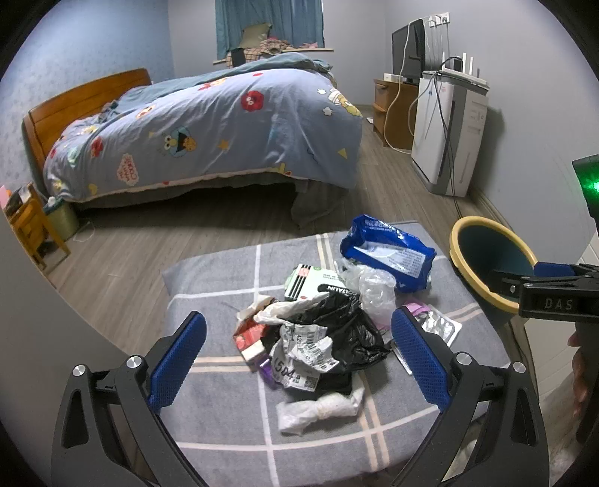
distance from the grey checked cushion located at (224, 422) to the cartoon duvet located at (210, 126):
0.81 metres.
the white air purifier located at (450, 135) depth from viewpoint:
0.79 metres.
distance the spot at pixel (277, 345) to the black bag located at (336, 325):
0.08 metres.
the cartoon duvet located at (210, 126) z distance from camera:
0.68 metres.
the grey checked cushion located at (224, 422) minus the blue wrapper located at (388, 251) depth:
-0.12 metres.
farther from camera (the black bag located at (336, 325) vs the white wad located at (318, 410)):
The black bag.
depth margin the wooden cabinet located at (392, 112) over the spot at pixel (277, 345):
1.07 metres.
